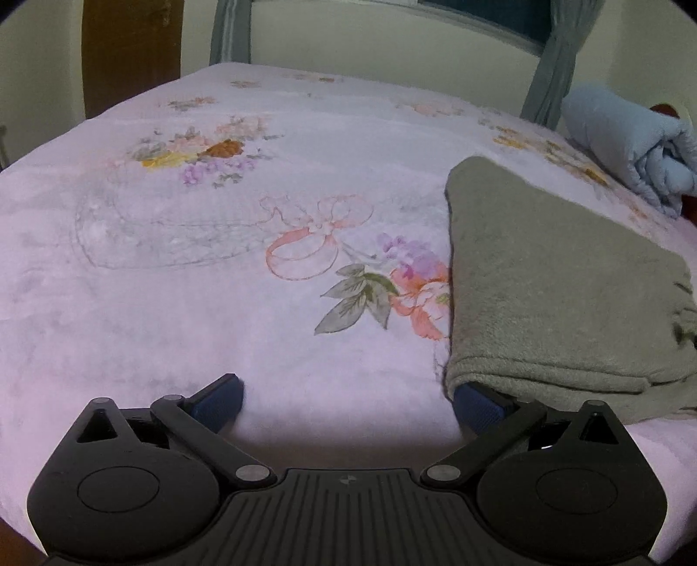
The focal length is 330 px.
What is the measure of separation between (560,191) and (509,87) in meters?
1.437

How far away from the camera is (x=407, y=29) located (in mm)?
1178

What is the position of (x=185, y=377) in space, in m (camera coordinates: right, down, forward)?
(-0.070, 0.031, 0.125)

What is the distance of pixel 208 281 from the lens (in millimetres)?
167

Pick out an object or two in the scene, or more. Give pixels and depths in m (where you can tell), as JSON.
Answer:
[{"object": "rolled light-blue blanket", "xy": [632, 139]}, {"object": "flowered bed cover", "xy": [196, 283], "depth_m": 0.165}]

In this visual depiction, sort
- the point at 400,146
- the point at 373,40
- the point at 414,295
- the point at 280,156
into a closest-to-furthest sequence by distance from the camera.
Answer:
the point at 414,295, the point at 280,156, the point at 400,146, the point at 373,40

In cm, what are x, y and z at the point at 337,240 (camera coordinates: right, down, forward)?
(-0.8, -4.1, 20.9)

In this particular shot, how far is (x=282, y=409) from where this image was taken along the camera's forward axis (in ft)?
0.405

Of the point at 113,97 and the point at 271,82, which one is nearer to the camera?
the point at 271,82

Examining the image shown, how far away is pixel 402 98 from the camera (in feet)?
2.275

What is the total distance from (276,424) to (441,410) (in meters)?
0.069

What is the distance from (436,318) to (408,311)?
1.6cm

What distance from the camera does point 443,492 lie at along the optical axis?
0.057 m

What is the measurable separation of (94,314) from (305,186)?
192 millimetres

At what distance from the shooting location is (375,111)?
527 mm

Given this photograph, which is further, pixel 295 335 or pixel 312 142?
pixel 312 142

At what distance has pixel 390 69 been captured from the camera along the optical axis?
1327 millimetres

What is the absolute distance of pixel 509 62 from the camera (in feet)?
4.042
